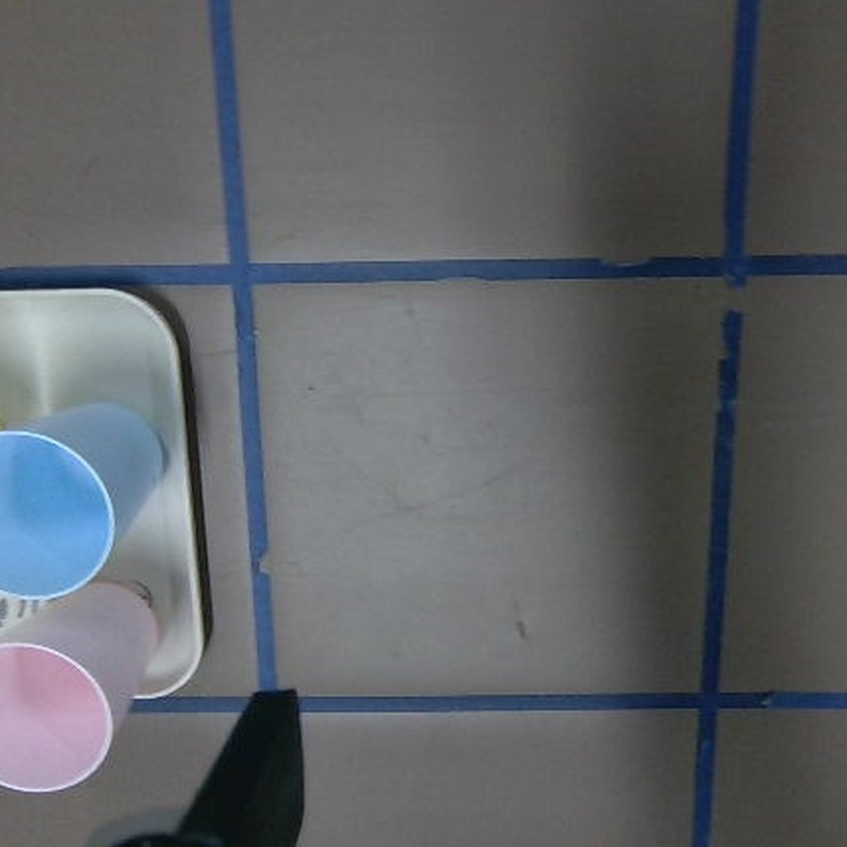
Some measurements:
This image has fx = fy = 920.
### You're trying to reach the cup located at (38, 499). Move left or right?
left

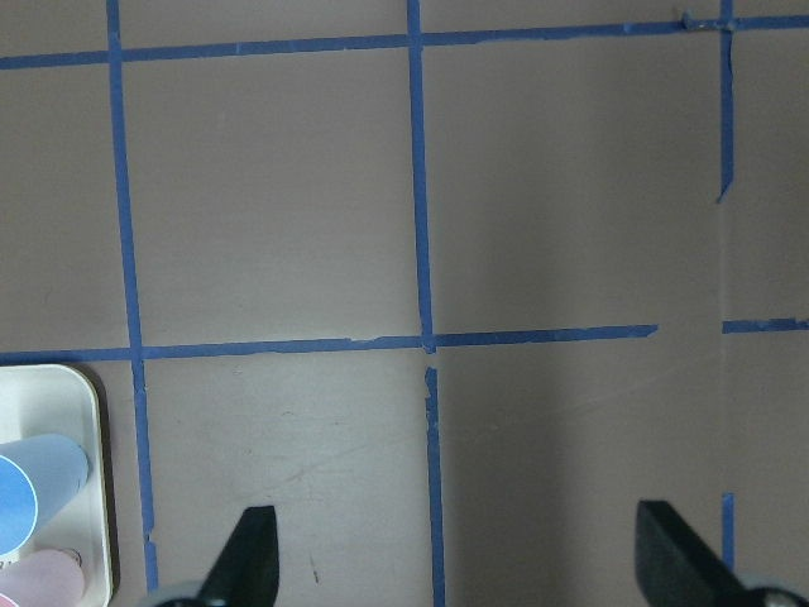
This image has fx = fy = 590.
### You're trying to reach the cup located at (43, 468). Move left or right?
left

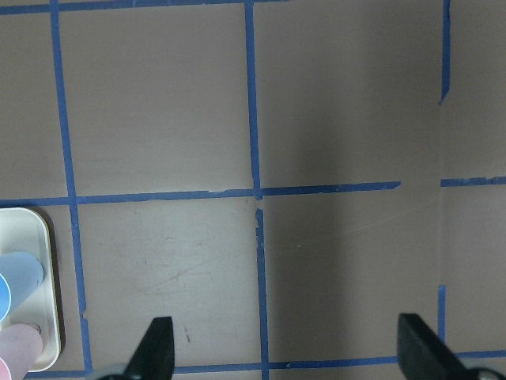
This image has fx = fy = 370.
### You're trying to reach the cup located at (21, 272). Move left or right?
left

